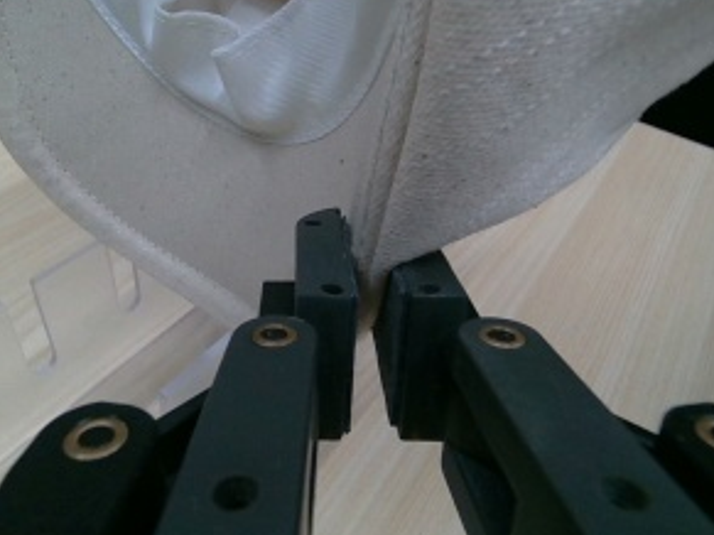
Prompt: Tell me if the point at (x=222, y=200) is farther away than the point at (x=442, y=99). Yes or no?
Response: Yes.

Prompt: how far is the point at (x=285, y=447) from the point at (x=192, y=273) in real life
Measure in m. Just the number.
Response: 0.127

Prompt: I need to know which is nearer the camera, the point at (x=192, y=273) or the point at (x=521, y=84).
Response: point at (x=521, y=84)

